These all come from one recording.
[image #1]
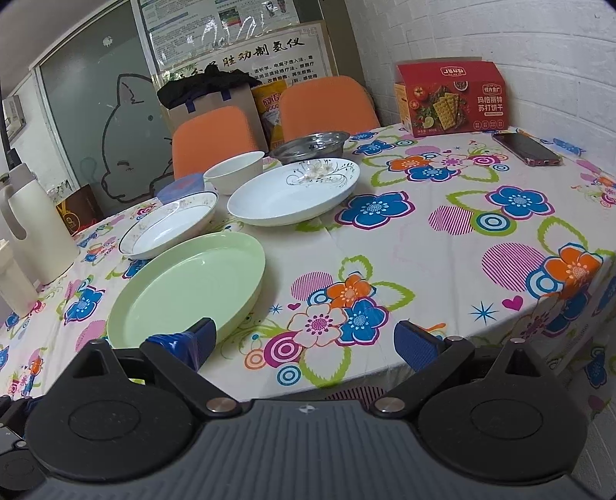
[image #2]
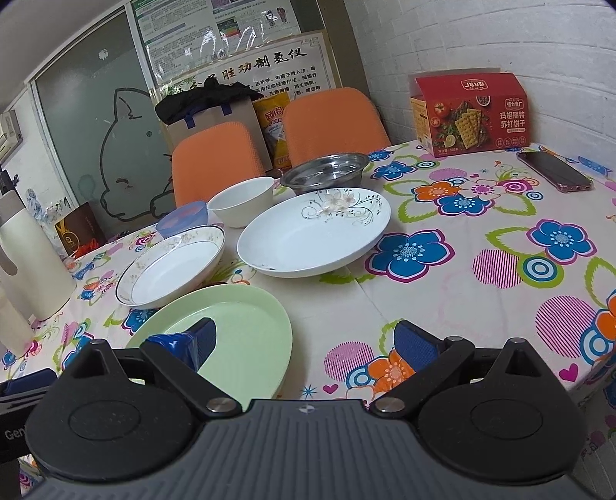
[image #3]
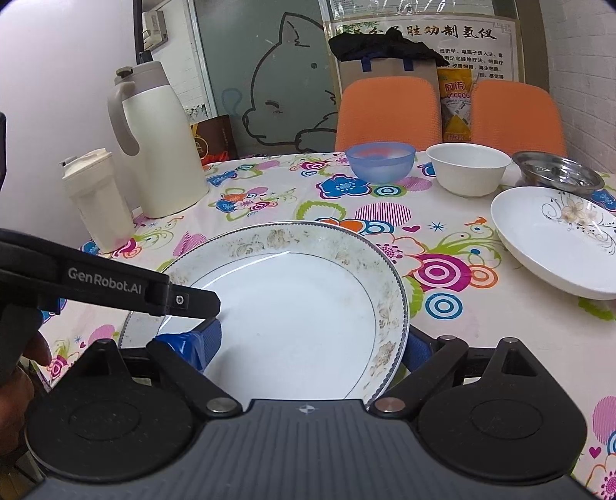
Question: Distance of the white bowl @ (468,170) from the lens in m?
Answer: approx. 0.276 metres

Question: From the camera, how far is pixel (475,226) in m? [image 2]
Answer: approx. 0.280 metres

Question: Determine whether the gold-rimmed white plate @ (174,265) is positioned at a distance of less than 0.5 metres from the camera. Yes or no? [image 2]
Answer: yes

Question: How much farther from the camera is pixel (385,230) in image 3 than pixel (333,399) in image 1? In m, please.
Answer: 0.117 metres

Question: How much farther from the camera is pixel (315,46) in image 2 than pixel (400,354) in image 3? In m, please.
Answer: 1.076 metres

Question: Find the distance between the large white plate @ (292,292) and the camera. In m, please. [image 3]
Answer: approx. 0.176 metres

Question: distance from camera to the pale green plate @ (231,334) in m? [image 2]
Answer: approx. 0.248 metres

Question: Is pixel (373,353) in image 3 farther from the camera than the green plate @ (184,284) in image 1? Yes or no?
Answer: no

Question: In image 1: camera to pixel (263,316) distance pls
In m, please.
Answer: approx. 0.226 metres

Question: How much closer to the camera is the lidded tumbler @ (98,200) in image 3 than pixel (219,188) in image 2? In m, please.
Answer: 0.676 metres

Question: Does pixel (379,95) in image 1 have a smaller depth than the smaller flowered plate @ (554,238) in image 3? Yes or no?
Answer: no

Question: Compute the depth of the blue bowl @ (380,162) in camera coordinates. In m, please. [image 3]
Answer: approx. 0.342 metres

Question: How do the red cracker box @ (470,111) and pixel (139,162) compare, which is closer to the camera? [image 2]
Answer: the red cracker box @ (470,111)

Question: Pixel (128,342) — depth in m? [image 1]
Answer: approx. 0.230 metres

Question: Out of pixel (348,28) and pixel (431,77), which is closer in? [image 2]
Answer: pixel (431,77)

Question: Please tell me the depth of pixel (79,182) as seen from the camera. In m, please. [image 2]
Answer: approx. 1.377 metres

